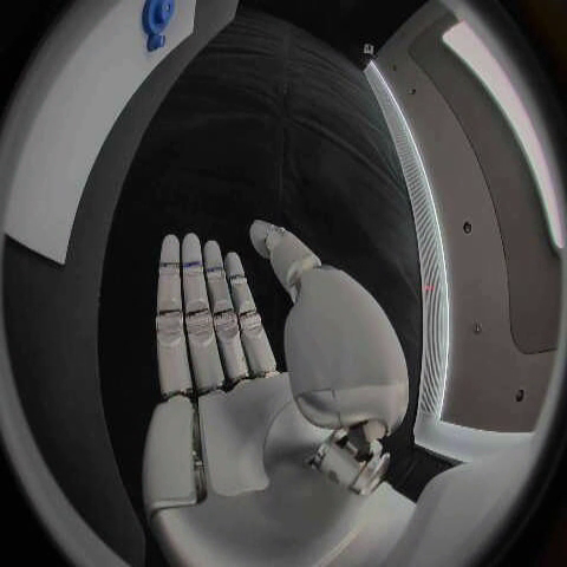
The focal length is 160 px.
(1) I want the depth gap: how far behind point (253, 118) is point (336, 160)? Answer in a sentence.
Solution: The distance from the camera to point (336, 160) exceeds that to point (253, 118) by 21 cm.
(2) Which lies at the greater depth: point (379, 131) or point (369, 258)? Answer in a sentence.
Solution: Of the two, point (379, 131) and point (369, 258), the farther is point (379, 131).
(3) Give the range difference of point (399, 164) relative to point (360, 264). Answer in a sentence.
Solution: The camera's distance to point (399, 164) is greater than its distance to point (360, 264) by 51 cm.
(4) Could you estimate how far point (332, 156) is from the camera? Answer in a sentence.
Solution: The estimated depth of point (332, 156) from the camera is 85 cm.
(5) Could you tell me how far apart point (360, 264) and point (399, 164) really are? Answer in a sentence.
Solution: The estimated distance from point (399, 164) to point (360, 264) is 146 cm.
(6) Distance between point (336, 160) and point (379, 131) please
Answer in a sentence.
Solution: Point (336, 160) and point (379, 131) are 113 cm apart.
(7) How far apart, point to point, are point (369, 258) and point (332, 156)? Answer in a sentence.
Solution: Between point (369, 258) and point (332, 156), the distance is 56 cm.
